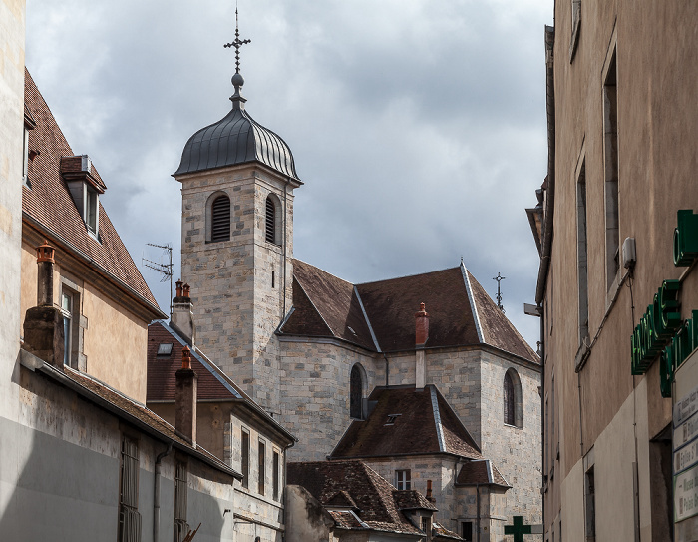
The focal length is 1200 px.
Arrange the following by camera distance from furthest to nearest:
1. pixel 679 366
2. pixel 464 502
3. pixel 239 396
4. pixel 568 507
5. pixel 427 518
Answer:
pixel 464 502, pixel 427 518, pixel 239 396, pixel 568 507, pixel 679 366

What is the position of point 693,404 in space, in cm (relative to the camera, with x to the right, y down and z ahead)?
(168, 65, 583)

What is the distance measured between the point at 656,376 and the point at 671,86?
178 cm

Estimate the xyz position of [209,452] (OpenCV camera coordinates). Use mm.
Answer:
(-3300, 4305, 28375)

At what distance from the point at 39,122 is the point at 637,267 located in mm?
14783

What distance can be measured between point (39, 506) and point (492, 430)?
42.7m

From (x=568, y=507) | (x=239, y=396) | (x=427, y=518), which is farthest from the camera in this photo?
(x=427, y=518)

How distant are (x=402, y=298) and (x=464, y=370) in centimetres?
686

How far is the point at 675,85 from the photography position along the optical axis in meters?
6.54

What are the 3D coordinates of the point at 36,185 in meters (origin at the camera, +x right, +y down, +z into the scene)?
(-4.90, -1.35, 18.77)

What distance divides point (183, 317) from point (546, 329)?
1241 cm

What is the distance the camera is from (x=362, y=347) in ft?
184

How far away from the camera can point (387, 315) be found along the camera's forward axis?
59.3 meters

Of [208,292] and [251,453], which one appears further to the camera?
[208,292]

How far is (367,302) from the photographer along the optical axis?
200 feet

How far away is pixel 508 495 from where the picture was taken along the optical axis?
53062mm

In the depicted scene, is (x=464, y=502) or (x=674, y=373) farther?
(x=464, y=502)

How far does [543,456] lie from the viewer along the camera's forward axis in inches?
1063

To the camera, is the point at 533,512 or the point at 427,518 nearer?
the point at 427,518

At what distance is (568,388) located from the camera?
13891 millimetres

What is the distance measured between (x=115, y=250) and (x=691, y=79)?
1794 centimetres

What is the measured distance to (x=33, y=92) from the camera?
20469 millimetres

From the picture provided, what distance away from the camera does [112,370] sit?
22156mm
